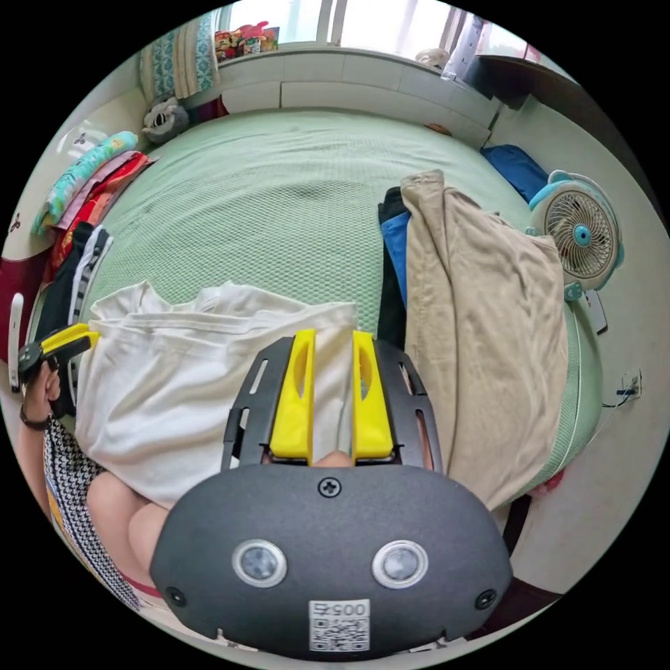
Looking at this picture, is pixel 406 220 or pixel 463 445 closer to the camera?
pixel 463 445

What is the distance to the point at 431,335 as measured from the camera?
15.4cm

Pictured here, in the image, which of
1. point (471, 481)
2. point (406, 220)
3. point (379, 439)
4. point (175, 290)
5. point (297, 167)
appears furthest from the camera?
point (297, 167)

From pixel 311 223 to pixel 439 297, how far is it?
247 mm

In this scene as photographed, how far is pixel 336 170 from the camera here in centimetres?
35.0

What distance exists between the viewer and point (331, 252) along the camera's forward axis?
0.28 m

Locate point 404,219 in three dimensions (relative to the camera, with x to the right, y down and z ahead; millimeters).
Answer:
(78, -142, 200)

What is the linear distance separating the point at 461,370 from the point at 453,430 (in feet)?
0.16

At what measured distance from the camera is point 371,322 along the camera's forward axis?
243 millimetres

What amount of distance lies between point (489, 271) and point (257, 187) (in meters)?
0.43

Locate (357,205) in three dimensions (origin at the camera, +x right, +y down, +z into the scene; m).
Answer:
(0.036, -0.249, 0.314)

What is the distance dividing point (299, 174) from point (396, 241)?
12.57 inches

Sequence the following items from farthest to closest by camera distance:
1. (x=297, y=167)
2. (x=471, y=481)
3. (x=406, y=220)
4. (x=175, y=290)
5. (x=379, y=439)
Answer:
(x=297, y=167), (x=175, y=290), (x=406, y=220), (x=471, y=481), (x=379, y=439)

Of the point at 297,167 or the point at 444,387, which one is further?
the point at 297,167

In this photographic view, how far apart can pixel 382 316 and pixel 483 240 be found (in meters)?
0.15

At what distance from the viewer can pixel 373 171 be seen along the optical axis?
0.36 meters

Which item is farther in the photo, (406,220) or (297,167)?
(297,167)

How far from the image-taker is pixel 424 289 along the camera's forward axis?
165 millimetres

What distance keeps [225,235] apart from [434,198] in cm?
31.7

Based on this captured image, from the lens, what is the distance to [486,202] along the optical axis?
1.331 feet

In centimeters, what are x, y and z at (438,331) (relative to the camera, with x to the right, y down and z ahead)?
(8.4, -0.7, 15.2)

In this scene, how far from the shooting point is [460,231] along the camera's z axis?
162 millimetres

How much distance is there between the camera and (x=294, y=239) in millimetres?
278
